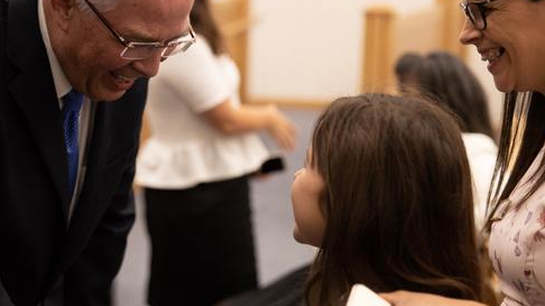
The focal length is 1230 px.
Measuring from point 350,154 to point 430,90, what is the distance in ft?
6.51

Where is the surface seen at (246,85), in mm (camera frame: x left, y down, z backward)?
(211, -539, -9842)

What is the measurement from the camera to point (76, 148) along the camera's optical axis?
6.73 feet

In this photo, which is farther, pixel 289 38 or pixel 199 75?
pixel 289 38

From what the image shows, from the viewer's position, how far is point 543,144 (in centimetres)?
193

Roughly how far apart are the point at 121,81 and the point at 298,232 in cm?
43

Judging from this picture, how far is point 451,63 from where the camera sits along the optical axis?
365 centimetres

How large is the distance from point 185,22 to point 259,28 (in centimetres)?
861

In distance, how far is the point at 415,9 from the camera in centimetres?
1026

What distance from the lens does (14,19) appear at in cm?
188

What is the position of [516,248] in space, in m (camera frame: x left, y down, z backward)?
(-0.36, 0.14, -1.82)

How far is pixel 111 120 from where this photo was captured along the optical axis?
6.87 ft

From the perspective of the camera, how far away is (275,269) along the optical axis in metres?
5.89

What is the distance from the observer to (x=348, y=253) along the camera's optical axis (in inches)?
64.1

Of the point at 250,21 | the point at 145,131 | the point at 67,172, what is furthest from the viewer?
the point at 250,21

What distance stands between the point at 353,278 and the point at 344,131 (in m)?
0.20

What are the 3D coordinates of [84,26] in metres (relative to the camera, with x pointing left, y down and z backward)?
(0.29, -0.19, -1.87)

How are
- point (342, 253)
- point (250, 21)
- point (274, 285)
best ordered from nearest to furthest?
point (342, 253), point (274, 285), point (250, 21)

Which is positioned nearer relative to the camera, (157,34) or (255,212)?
(157,34)

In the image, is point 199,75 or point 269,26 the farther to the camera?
point 269,26

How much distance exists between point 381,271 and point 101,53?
561 millimetres

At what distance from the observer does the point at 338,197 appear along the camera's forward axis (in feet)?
5.36

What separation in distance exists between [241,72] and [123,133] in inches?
289
